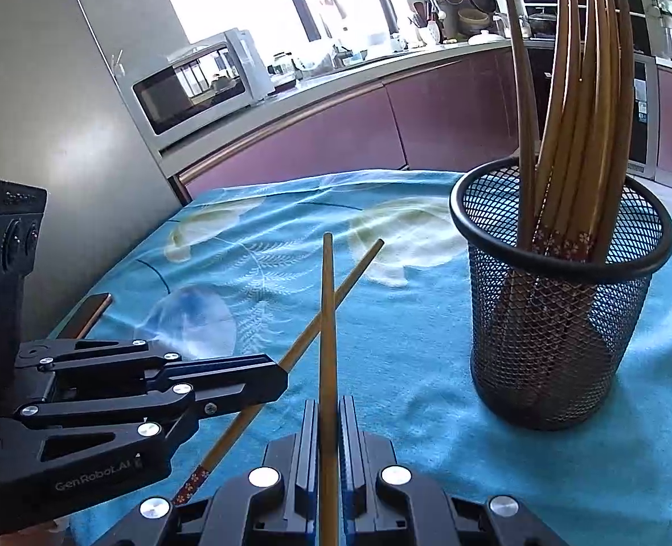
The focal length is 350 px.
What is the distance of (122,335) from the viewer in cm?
31.1

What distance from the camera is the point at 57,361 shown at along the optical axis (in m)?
0.124

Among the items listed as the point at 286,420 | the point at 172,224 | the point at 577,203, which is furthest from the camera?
the point at 172,224

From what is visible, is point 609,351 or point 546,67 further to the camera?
point 546,67

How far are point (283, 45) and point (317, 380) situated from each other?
1.759 m

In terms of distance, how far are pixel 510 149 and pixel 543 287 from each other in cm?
217.7

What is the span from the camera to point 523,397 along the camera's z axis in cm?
13.0

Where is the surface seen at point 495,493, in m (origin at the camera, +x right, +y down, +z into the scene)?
(0.070, 0.091, 0.117)

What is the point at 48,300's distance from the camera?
43.9 cm

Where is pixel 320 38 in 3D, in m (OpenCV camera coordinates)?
(-0.066, -1.260, 1.558)

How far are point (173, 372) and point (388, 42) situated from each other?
2.133 metres

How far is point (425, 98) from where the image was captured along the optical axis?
3.877ft

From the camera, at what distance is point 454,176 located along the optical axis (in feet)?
1.090

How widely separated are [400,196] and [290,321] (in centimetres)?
17.6

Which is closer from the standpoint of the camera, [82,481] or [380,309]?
[82,481]

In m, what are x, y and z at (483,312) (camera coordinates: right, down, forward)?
(0.060, 0.015, 0.133)

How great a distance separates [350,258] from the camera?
0.945 feet

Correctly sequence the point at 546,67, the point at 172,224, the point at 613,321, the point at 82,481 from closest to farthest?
1. the point at 82,481
2. the point at 613,321
3. the point at 172,224
4. the point at 546,67

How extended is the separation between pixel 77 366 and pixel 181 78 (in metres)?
0.916

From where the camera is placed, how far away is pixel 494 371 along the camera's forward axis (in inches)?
5.53

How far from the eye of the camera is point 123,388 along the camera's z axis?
13.3 cm

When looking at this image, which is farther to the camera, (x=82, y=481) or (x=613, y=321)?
(x=613, y=321)

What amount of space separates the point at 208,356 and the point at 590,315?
0.242 m
